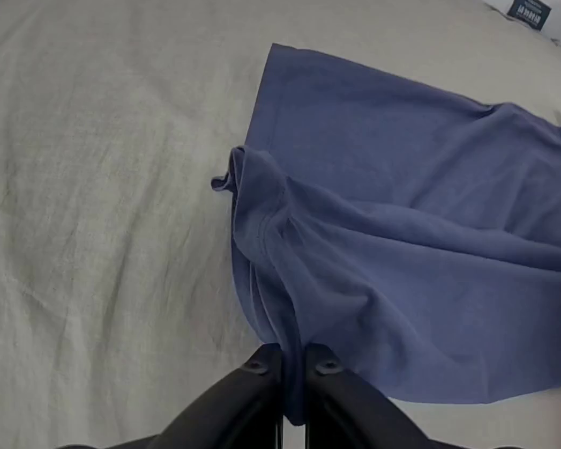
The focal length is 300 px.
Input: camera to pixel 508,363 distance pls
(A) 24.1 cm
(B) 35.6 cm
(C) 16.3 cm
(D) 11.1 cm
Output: C
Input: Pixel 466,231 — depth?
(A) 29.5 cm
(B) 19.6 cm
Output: B
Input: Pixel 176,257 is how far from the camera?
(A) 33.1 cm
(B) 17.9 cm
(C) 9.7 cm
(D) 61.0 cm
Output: B
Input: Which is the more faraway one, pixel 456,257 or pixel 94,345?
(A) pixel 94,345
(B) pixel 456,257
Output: B
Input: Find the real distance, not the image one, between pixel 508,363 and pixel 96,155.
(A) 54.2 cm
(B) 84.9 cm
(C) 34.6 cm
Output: C
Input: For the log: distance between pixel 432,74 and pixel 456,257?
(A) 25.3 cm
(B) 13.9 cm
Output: A
